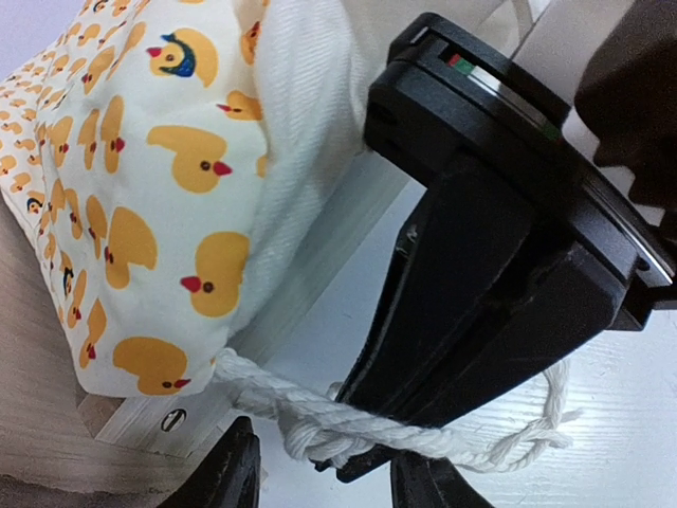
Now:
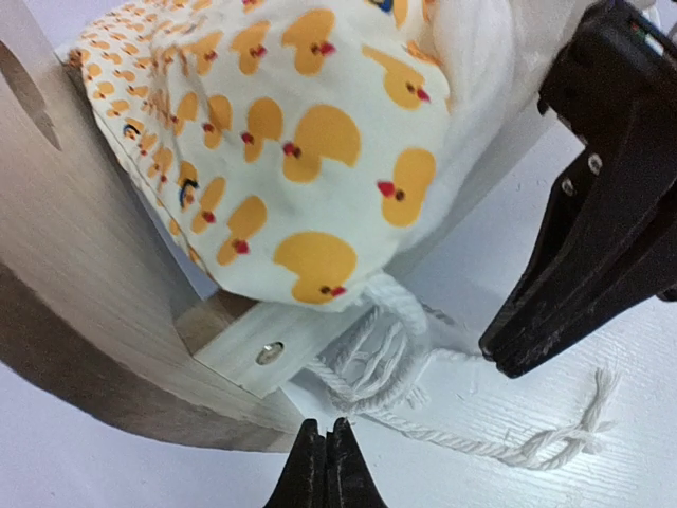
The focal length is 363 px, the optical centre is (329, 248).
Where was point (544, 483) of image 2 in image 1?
[515, 483]
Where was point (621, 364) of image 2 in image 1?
hidden
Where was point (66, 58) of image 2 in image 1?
out of view
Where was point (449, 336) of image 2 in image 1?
hidden
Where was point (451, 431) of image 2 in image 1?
hidden
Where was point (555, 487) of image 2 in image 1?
[528, 484]
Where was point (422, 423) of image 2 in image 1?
hidden
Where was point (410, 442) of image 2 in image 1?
hidden
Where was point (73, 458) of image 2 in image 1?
out of view
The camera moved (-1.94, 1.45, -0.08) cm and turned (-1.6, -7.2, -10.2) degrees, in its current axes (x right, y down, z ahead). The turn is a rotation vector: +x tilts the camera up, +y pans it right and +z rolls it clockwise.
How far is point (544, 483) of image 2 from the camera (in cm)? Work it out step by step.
Match in image 1: (515, 483)
Lens distortion: too large to triangulate
Depth by eye ≈ 13.8 cm
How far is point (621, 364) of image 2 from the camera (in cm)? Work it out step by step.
Match in image 1: hidden, so can't triangulate
Depth by eye ≈ 16.0 cm
